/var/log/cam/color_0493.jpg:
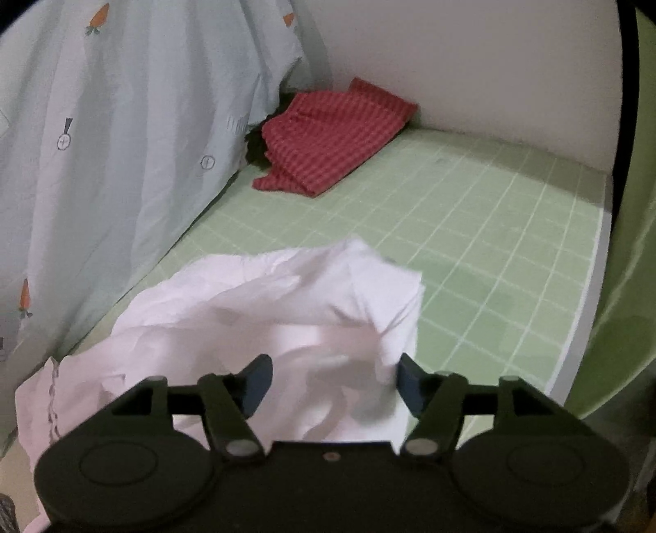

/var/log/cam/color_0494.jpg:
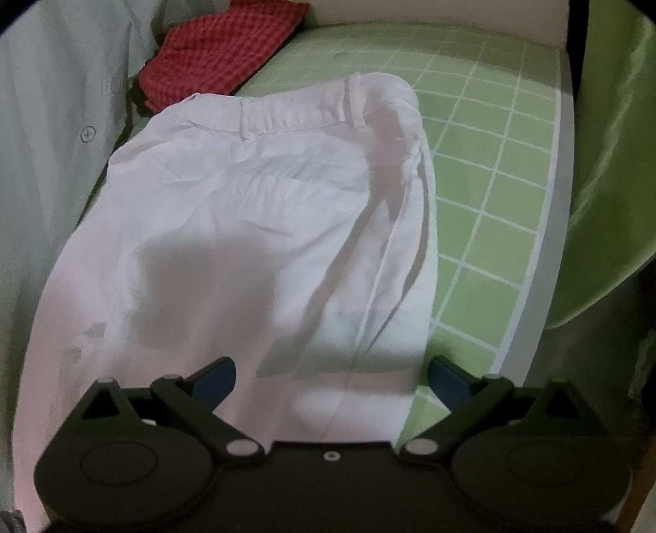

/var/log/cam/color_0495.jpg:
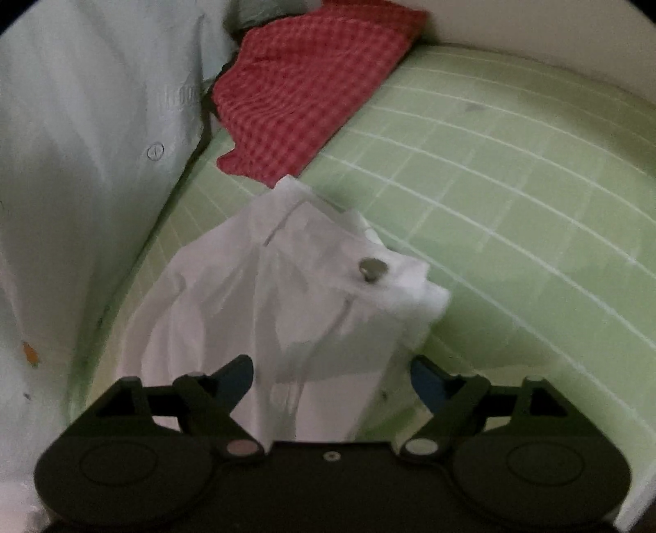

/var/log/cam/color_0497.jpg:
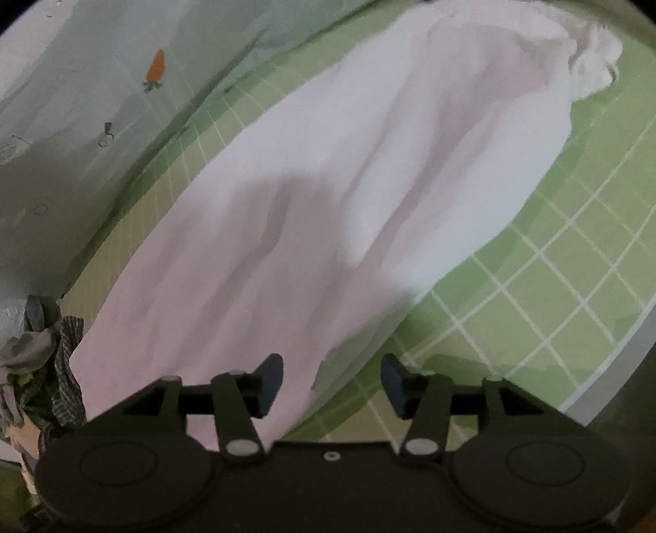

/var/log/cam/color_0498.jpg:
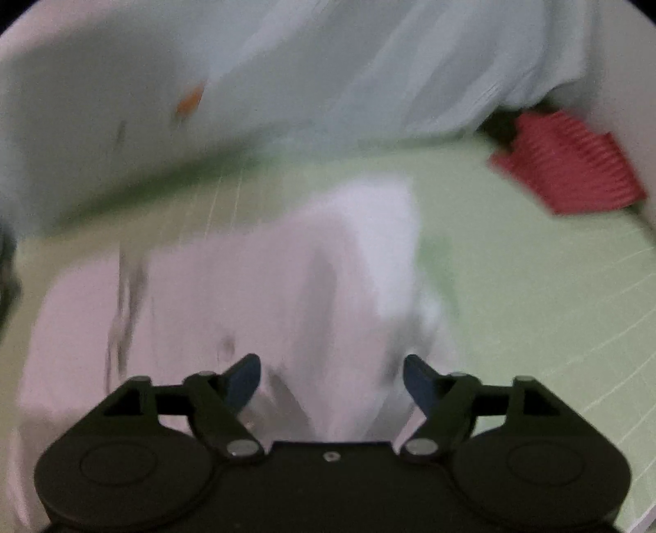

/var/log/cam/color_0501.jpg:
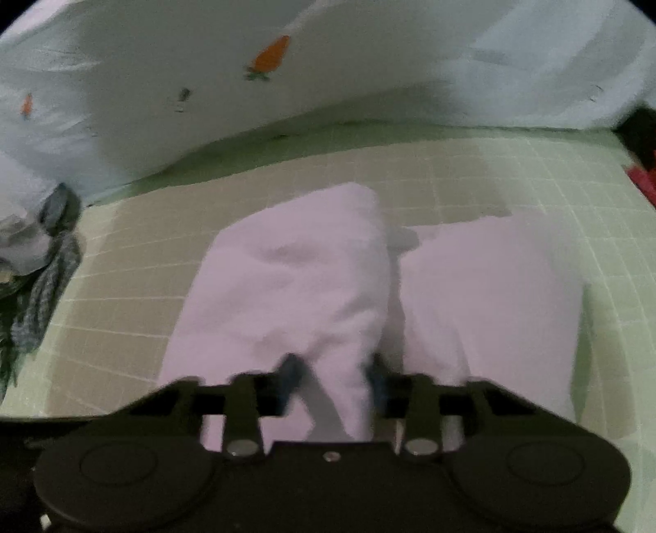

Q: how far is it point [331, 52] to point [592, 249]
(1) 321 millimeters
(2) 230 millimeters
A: (1) 321 millimeters
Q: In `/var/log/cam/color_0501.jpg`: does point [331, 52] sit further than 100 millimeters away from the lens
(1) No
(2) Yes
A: (2) Yes
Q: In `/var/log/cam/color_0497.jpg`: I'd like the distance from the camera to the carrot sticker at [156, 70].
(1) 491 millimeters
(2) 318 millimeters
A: (2) 318 millimeters
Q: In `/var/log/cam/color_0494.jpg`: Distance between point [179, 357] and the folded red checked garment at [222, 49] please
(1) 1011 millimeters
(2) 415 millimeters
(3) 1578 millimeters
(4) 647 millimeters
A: (2) 415 millimeters
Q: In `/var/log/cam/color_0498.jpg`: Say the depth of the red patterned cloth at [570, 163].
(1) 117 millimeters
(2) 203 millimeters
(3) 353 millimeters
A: (3) 353 millimeters
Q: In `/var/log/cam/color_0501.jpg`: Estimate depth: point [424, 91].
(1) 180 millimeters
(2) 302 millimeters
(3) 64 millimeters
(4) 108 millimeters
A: (2) 302 millimeters
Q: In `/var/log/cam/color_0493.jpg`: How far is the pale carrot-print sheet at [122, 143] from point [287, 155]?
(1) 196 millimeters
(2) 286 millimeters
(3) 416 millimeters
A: (2) 286 millimeters
